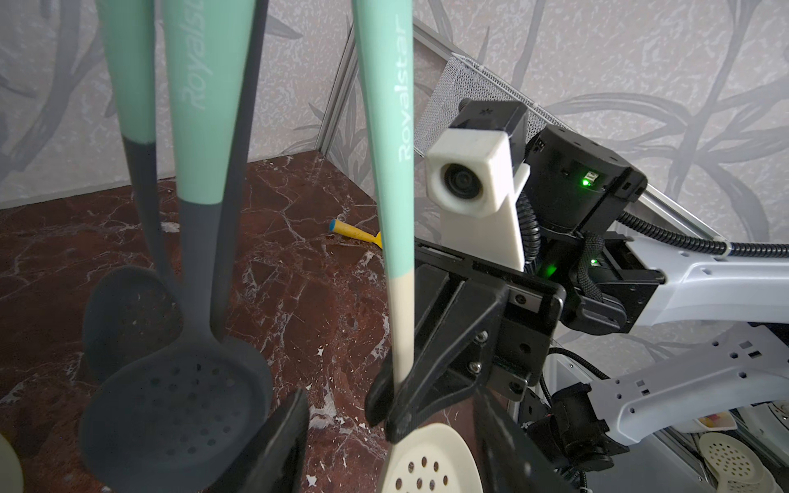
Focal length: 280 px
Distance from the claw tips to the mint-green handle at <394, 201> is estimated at 6.4 cm.
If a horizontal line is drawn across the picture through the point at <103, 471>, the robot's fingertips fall above it.
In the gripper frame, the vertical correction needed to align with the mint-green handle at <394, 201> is 6.0 cm up.
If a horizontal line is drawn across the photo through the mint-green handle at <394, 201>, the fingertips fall below it.
